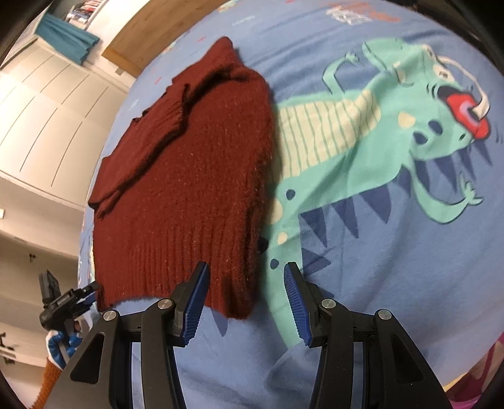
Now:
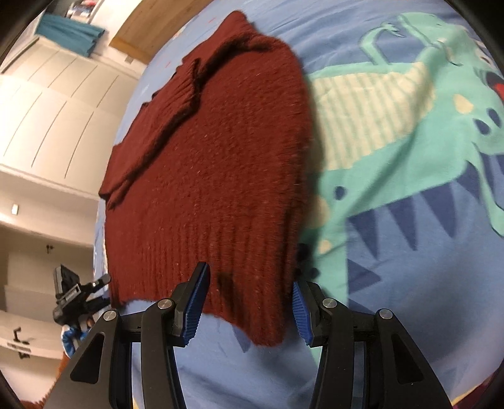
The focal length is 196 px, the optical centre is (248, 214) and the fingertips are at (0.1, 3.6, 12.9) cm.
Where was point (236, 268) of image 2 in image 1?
[213, 258]
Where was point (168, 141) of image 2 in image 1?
[158, 157]
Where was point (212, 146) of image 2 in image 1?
[197, 162]
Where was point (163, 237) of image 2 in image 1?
[152, 239]
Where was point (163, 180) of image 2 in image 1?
[153, 191]
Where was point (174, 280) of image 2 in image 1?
[162, 275]
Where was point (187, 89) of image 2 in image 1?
[177, 111]
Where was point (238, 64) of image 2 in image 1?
[221, 92]
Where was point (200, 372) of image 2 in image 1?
[184, 363]
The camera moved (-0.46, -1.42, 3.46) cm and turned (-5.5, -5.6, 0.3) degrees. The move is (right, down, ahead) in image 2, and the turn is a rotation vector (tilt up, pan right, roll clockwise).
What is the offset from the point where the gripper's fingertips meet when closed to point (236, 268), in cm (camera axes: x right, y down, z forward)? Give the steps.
Match in image 1: (213, 258)
Lens distortion: small
Corrected for the turn = (213, 258) rotated by (5.5, 5.6, -0.3) degrees = (233, 238)
Parallax in y = 238 - 268 = -30 px
Pixels from centre = 238 - 214 = 24 px
Depth = (focal length * move down - pixels from centre * move ahead) / parallax = (196 * (-1.42) - 24 * 3.46) / (-30) = (-278.32 - 83.04) / (-30) = -361.36 / (-30) = 12.0 cm
Right of the camera = (x - centre x) * depth / focal length = (236 - 248) * 12.0 / 196 = -0.7 cm
Down from the camera = (y - centre y) * depth / focal length = (268 - 214) * 12.0 / 196 = 3.3 cm
Offset = (right, down, depth) - fingertips = (-0.7, 3.3, 12.0) - (0.1, 3.6, 12.9) = (-0.8, -0.3, -0.9) cm
Would the fingertips close on that exact spot? yes
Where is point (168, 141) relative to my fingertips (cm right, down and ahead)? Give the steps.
Match in image 1: (158, 157)
Lens distortion: too large to triangulate
Depth by eye ≈ 21.4 cm
Right of the camera ≈ -9.9 cm
Down from the camera ≈ -9.1 cm
Offset = (right, down, depth) - fingertips = (-9.9, -9.1, 21.4) - (0.1, 3.6, 12.9) = (-10.0, -12.7, 8.5) cm
Would the fingertips close on that exact spot? no
